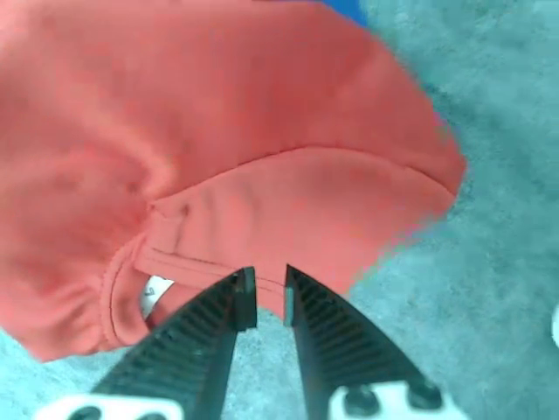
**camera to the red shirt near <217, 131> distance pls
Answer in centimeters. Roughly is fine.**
From where the picture was taken, the red shirt near <217, 131> is about 12 cm away.

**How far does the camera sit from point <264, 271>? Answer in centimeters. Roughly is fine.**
The estimated depth of point <264, 271> from the camera is 18 cm.

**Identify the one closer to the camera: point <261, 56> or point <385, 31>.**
The nearer to the camera, of point <261, 56> and point <385, 31>, is point <261, 56>.

